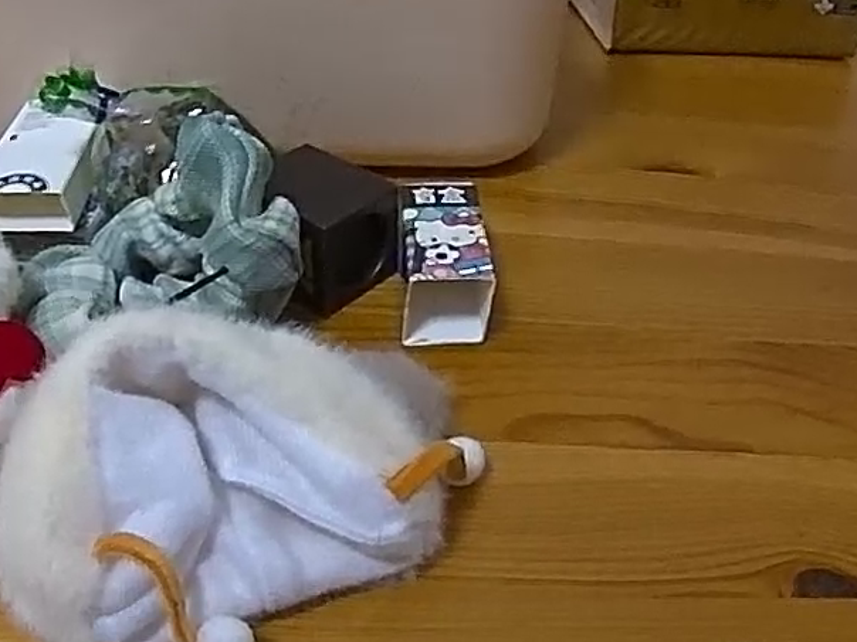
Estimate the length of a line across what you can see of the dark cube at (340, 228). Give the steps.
Real span ≈ 4.5 cm
Opposite edges: (328, 154), (352, 302)
Apparent span = sqrt((352 - 328)^2 + (302 - 154)^2) = 150 px
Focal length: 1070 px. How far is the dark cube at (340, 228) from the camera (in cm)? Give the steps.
Depth = focal length * real span / apparent span = 1070 * 4.5 / 150 = 32.1 cm
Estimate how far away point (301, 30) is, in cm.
31.4
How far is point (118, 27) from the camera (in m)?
0.313
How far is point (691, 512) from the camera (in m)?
0.252
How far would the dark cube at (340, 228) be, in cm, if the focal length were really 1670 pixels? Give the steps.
Depth = focal length * real span / apparent span = 1670 * 4.5 / 150 = 50.1 cm
